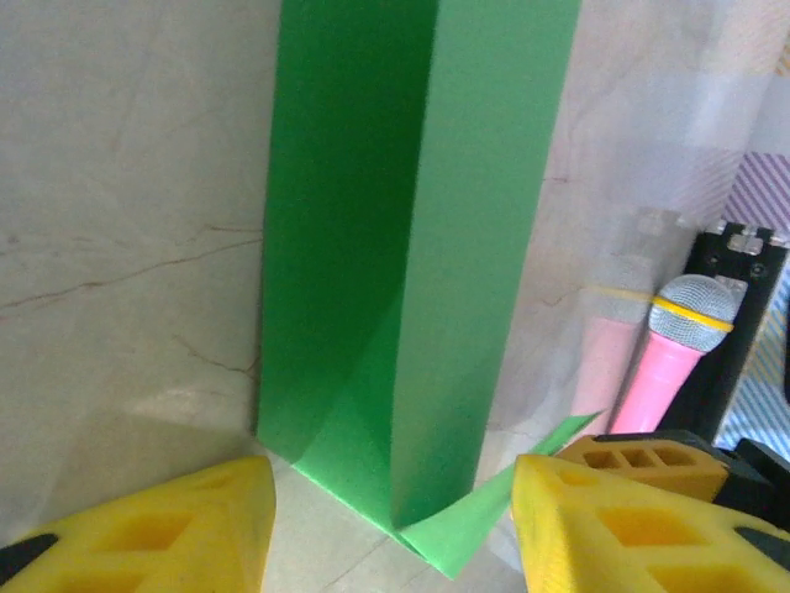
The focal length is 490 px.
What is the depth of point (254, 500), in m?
0.081
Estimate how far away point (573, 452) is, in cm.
16.0
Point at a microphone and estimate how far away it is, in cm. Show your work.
Pixel: (693, 314)
Endpoints: (621, 407), (717, 282)
Size in the image = sqrt((717 - 621)^2 + (407 - 282)^2) = 158 px
Physical size: about 11.4 cm
Distance from the camera = focal length * physical size / size in the image = 490 * 11.4 / 158 = 35.4 cm
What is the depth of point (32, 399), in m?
0.060
